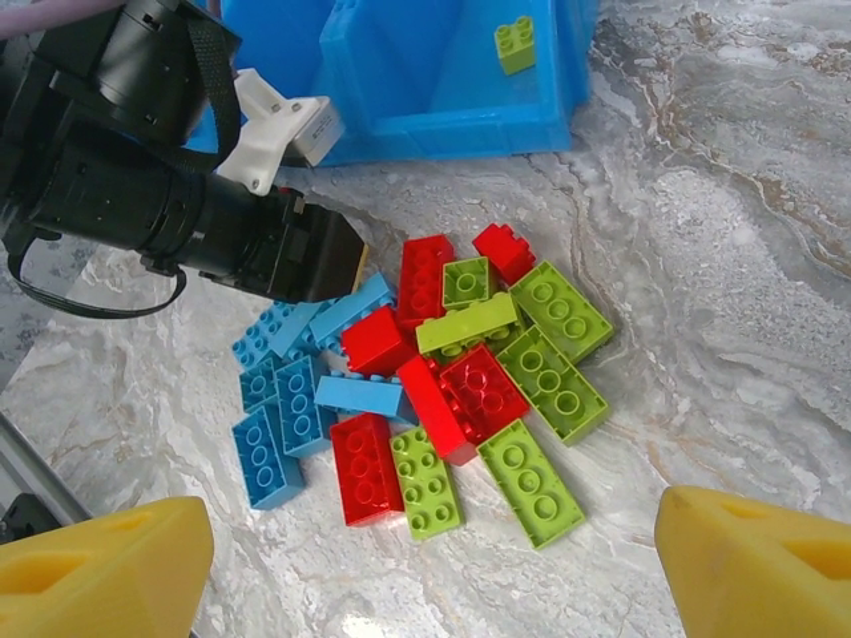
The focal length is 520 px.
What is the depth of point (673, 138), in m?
0.339
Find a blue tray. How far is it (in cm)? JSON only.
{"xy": [415, 80], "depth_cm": 42.5}
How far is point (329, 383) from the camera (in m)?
0.341
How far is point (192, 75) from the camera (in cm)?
22.6
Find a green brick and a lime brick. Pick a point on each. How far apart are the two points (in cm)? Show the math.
Green brick: pixel (548, 512), depth ≈ 27.7 cm
Lime brick: pixel (551, 384), depth ≈ 29.8 cm
Gap in the image plane ≈ 6.6 cm
Depth gap = 29.8 − 27.7 = 2.1 cm
Total distance = √(gap in the image plane² + depth gap²) = √(6.6² + 2.1²) = 6.9 cm
